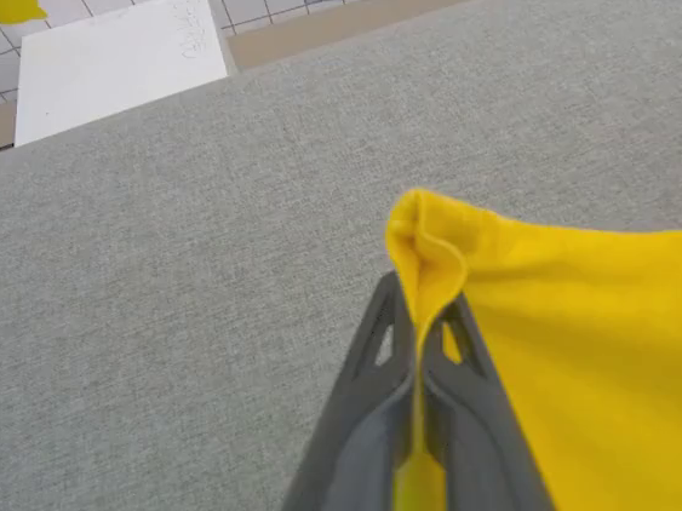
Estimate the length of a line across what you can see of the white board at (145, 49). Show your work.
Physical span ≈ 22.0 cm
Edge pixels: (18, 92), (217, 26)
Span in the image = √((217 - 18)² + (92 - 26)²) = 210 px
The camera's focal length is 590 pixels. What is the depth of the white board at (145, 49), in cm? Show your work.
Distance from the camera = focal length · physical span / span in the image = 590 · 22.0 / 210 = 61.8 cm
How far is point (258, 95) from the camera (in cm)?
24.9
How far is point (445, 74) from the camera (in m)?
0.24
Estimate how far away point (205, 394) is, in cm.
16.6
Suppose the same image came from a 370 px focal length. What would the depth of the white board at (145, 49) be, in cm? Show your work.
Distance from the camera = focal length · physical span / span in the image = 370 · 22.0 / 210 = 38.8 cm
